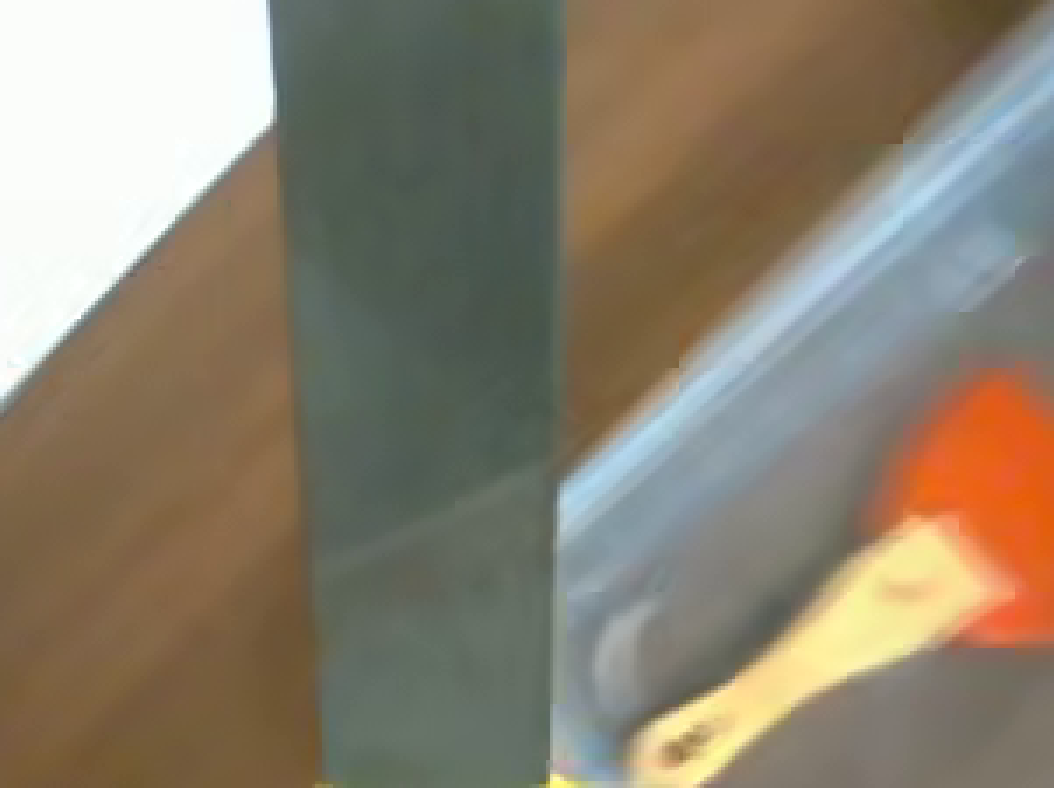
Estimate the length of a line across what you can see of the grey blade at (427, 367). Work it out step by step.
True size ~ 1.7 cm
Opposite edges: (295, 367), (558, 367)
Size in the image = 558 - 295 = 263 px
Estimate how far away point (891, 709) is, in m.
0.378
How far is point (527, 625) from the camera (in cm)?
7.8
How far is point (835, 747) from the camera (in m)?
0.382
